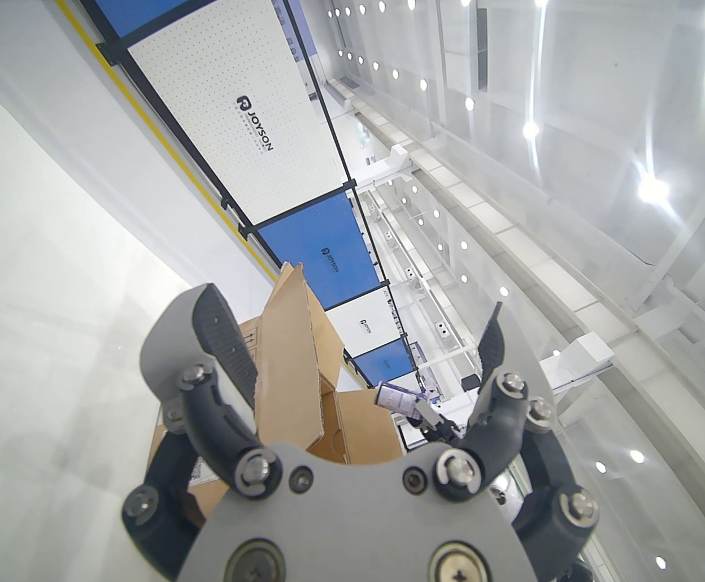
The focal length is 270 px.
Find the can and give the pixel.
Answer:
[395,396]

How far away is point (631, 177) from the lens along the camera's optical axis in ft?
16.826

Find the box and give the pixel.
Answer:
(296,353)

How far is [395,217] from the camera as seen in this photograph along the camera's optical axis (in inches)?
435.85

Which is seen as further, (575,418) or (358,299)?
(575,418)

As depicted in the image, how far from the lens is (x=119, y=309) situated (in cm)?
37.1

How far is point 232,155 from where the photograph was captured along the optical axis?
214.9 centimetres

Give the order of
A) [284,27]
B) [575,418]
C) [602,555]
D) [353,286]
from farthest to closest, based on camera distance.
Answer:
[575,418] > [602,555] > [353,286] > [284,27]

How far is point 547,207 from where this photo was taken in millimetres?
7109

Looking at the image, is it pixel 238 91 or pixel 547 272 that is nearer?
pixel 238 91

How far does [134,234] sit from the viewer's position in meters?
1.324

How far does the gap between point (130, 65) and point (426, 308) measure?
8781 millimetres

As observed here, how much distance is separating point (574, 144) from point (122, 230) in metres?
8.595

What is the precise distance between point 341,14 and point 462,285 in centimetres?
1174.5

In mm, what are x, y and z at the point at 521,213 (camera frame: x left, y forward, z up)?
(-5110, 7939, 2359)

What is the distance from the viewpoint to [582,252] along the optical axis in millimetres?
6646

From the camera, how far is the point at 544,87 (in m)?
5.964

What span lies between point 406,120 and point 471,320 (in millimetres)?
8237

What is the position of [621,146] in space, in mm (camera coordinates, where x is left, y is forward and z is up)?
(-5654, 5057, 3045)
